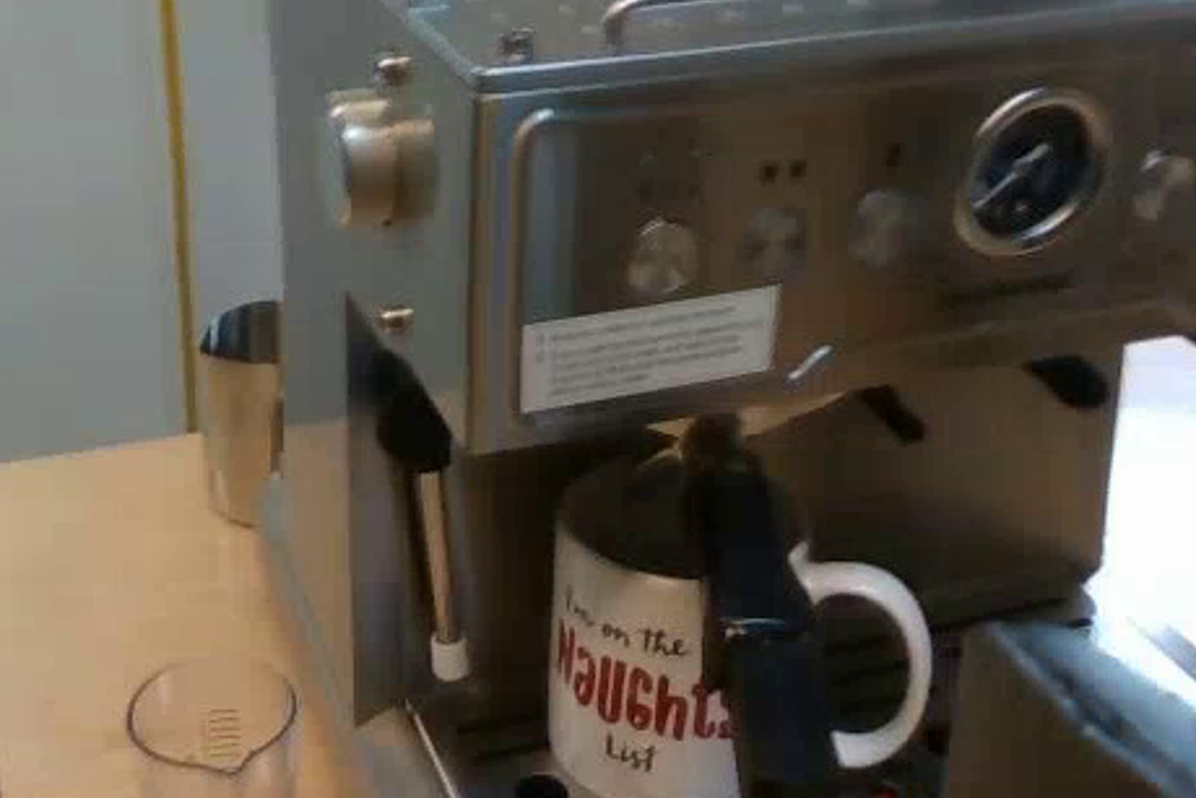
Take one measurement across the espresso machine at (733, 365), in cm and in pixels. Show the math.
Real size ≈ 29.4 cm
Edges: (284, 365), (1119, 365)
Size in the image = 1119 - 284 = 835 px
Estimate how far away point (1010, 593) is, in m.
0.628
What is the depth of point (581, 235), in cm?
37.4
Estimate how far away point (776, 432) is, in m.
0.559
